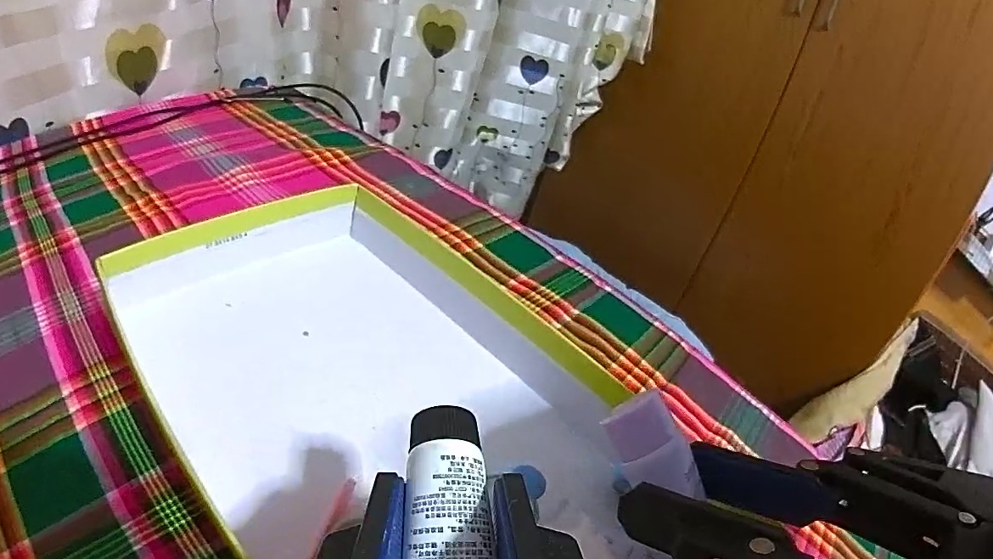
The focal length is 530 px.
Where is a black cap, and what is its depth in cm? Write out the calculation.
Location: (441, 422)
Opposite edges: (410, 427), (477, 426)
Size in the image = sqrt((477 - 410)^2 + (427 - 426)^2) = 67 px
Actual size: about 1.7 cm
Depth = focal length * actual size / size in the image = 530 * 1.7 / 67 = 13.4 cm
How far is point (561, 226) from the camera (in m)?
1.112
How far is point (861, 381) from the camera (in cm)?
75.4
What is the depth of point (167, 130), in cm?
37.5
